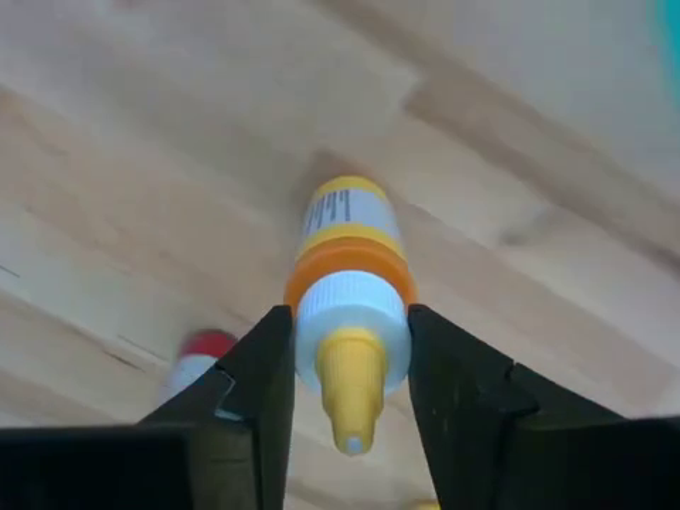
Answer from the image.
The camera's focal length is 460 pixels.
[INFO] deeper object, the spot at pixel (410, 131) vs the yellow bottle at (347, 276): the spot at pixel (410, 131)
[INFO] camera depth of the spot at pixel (424, 371): 10 cm
[INFO] the spot at pixel (19, 180) camera distance: 19 cm
[INFO] the spot at pixel (580, 132)-the spot at pixel (374, 387) closer to camera: the spot at pixel (374, 387)
